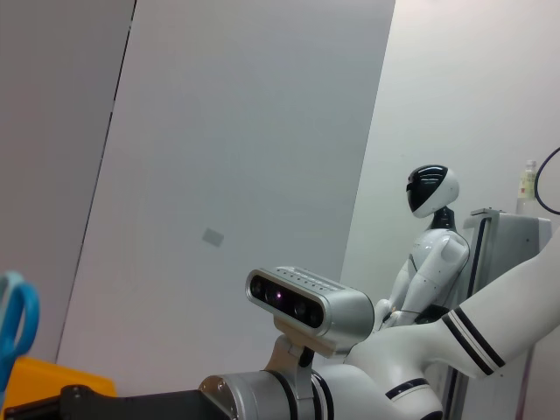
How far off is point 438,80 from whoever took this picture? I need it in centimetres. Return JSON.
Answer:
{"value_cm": 252.4}
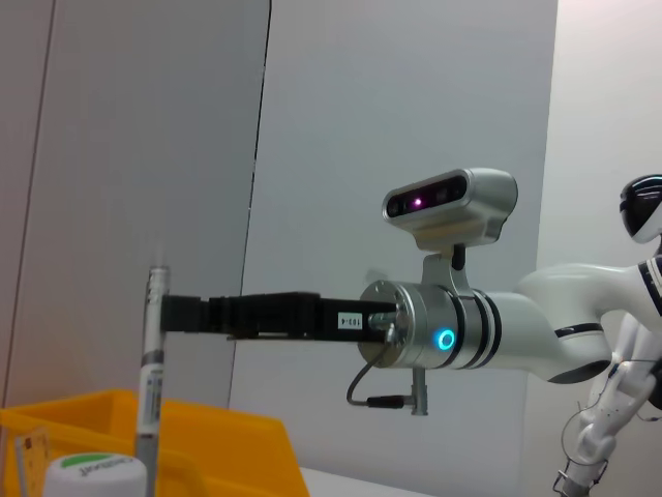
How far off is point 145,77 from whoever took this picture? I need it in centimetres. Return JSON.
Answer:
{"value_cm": 67.1}
